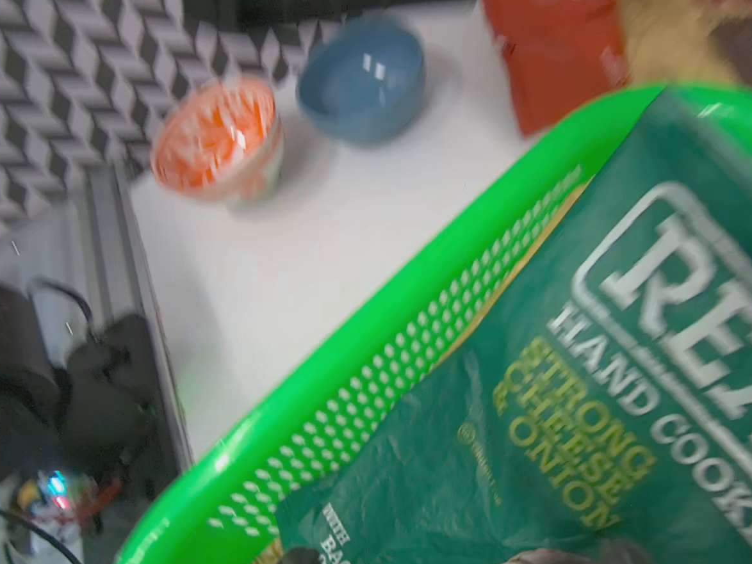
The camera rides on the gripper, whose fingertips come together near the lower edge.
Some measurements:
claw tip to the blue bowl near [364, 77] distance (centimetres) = 41.3
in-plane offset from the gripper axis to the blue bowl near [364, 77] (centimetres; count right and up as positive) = [-7.0, 9.4]
